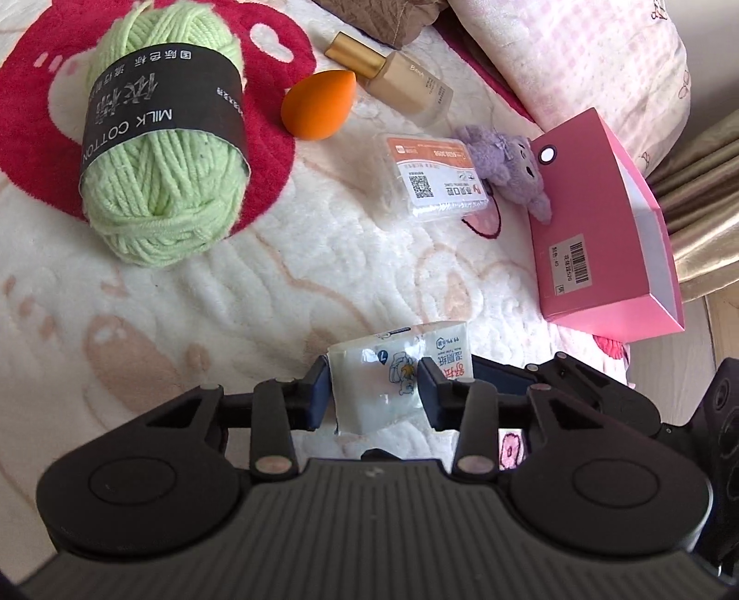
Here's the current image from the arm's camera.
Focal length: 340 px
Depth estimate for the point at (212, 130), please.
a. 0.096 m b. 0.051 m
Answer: a
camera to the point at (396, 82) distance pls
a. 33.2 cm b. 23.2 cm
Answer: b
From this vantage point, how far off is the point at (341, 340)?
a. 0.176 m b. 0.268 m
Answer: a
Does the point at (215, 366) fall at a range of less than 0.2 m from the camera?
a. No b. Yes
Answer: b
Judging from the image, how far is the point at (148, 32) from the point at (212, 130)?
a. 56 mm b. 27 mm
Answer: a
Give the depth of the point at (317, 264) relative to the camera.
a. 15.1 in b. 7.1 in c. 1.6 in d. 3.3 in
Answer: b
